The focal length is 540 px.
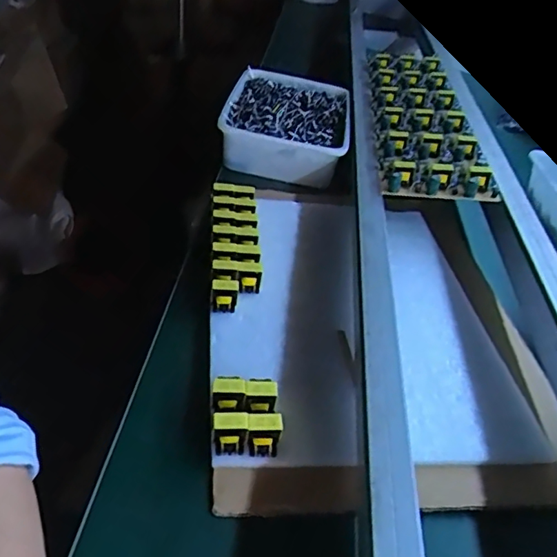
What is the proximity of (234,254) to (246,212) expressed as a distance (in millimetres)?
71

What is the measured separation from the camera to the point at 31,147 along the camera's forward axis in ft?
5.11

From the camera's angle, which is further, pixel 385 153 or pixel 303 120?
pixel 303 120

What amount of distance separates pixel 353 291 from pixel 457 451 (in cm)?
14.6

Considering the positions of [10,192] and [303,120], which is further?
[10,192]

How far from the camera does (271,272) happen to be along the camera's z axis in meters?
0.46

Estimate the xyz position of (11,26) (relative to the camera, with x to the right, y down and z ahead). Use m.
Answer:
(-0.748, -0.706, 1.502)

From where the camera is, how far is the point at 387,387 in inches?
12.34

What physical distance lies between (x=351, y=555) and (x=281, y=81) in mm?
650

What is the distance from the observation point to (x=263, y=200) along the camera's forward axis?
1.831ft

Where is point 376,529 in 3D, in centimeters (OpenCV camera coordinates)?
(4.4, 11.2, 24.0)

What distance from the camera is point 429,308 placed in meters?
0.45

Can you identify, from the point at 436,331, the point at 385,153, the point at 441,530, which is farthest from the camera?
the point at 385,153

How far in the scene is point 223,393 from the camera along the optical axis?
0.33 m

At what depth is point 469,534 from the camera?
0.32 m

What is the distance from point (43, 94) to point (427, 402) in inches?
62.32

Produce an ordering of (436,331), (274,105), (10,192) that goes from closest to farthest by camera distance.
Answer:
(436,331) < (274,105) < (10,192)

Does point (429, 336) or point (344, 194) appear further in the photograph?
point (344, 194)

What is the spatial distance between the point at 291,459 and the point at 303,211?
0.969ft

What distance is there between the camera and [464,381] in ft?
1.28

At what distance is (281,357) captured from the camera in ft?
1.28

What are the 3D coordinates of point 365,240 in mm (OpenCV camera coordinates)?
(67, -29, 413)

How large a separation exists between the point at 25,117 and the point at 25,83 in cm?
9.7
